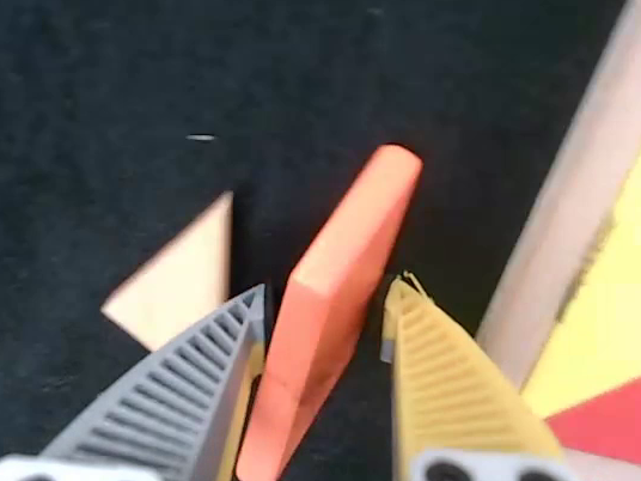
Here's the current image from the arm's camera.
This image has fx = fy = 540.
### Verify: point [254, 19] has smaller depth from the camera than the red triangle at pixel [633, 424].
yes

